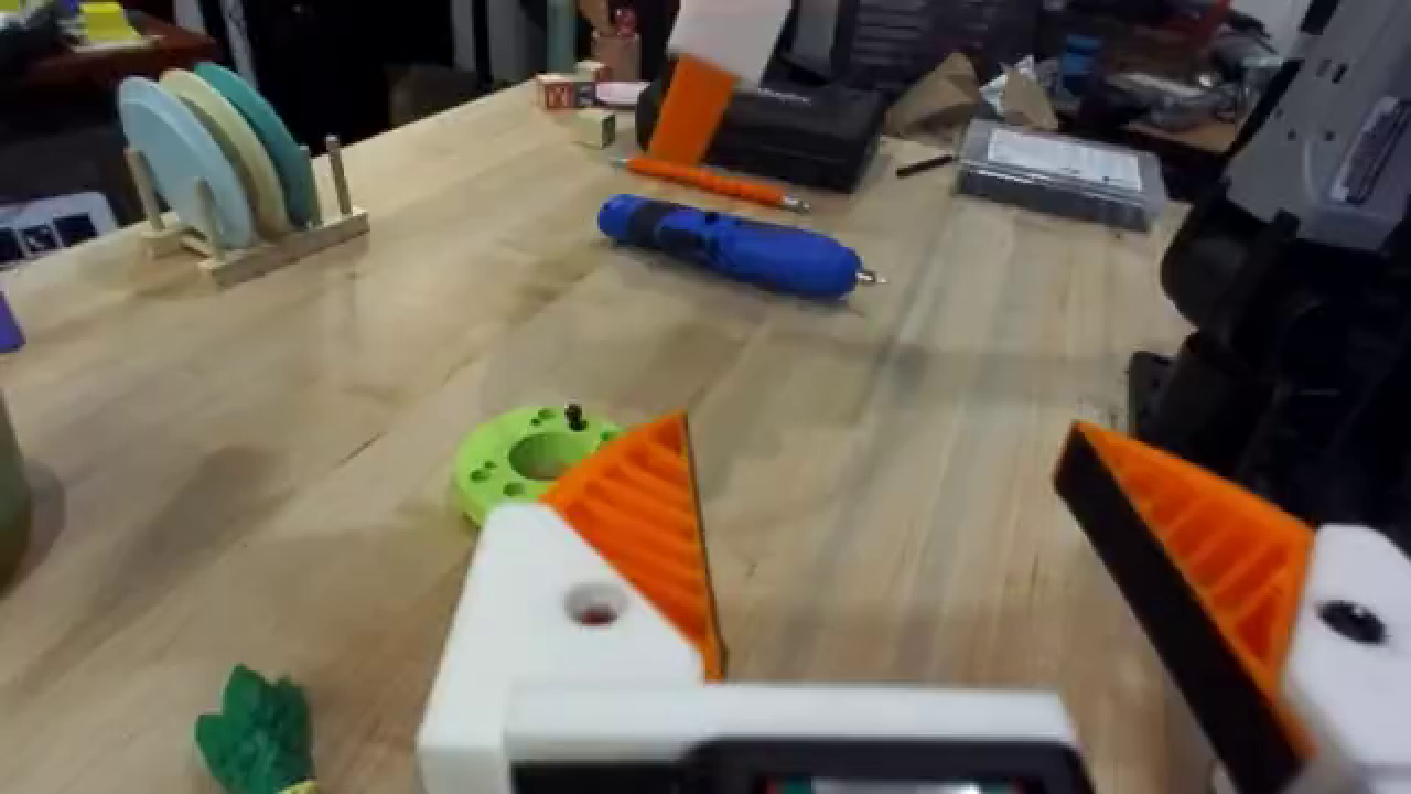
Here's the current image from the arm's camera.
### What's the minimum gripper opening that fits around the blue screwdriver (centimeters)? Answer in JSON.
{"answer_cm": 4.5}

### the blue screwdriver vs the dark-green vegetable, which is further away
Answer in JSON.
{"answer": "blue screwdriver"}

### How big is the blue screwdriver along its longest side (centimeters)? Answer in JSON.
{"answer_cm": 21.1}

### What's the camera's distance to the small dark screw (centimeters)? Answer in JSON.
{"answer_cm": 41.7}

### How far apart are the blue screwdriver at (x=728, y=248) and the plate rack at (x=292, y=250) in real space, point to point (centimeters)? Answer in JSON.
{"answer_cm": 31.2}

